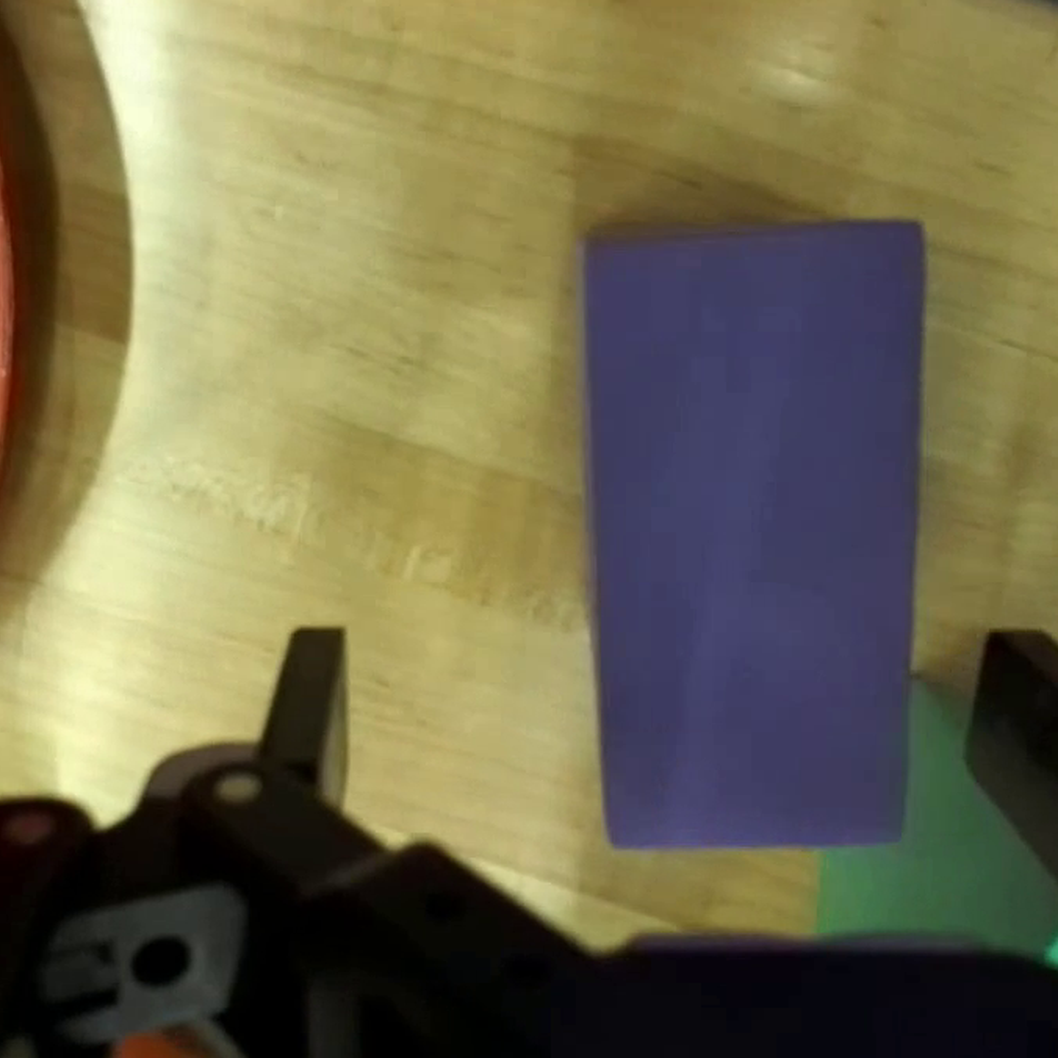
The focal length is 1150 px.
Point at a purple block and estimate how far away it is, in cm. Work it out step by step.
Position in the image: (753, 327)
Endpoints: (751, 231), (771, 846)
Size in pixels = √((771 − 751)² + (846 − 231)²) = 615 px
Physical size ≈ 7.4 cm
Depth = focal length × physical size ÷ size in pixels = 1150 × 7.4 ÷ 615 = 13.8 cm
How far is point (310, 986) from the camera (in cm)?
9.5
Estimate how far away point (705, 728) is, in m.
0.14
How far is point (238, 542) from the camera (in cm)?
22.1
